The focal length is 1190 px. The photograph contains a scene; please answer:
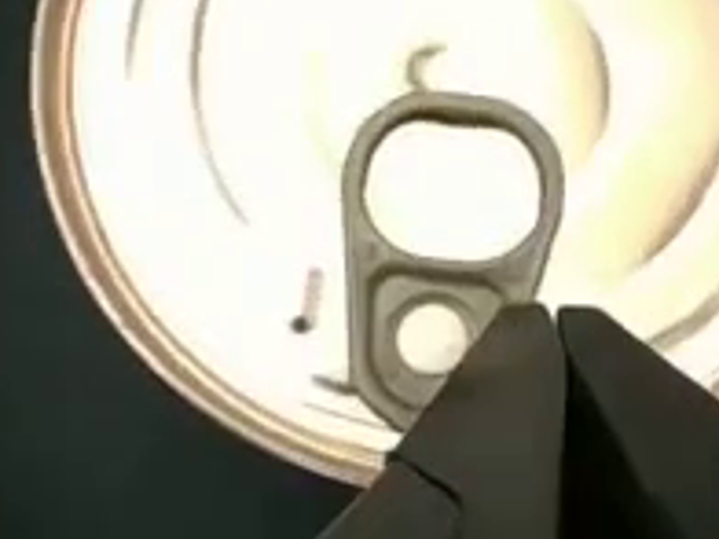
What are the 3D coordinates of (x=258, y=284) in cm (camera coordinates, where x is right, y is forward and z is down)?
(-1.0, 12.3, 0.1)

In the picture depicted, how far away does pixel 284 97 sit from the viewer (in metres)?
0.124

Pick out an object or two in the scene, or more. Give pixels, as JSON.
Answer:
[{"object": "bright pull-tab tin", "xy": [475, 82]}]

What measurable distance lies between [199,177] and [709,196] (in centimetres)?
5.2

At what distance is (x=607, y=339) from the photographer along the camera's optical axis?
0.097m

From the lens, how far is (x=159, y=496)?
154 millimetres

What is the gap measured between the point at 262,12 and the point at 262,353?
3.5cm

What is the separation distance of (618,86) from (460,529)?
6.8 cm

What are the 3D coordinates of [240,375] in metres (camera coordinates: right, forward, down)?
(-0.012, 0.120, 0.010)

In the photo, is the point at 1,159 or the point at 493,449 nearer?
the point at 493,449

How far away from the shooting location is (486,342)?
97mm

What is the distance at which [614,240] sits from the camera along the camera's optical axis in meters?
0.121

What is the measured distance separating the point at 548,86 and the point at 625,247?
0.019 m

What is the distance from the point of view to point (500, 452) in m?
0.076

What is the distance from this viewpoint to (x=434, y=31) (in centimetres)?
12.4

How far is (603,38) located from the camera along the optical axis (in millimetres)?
122
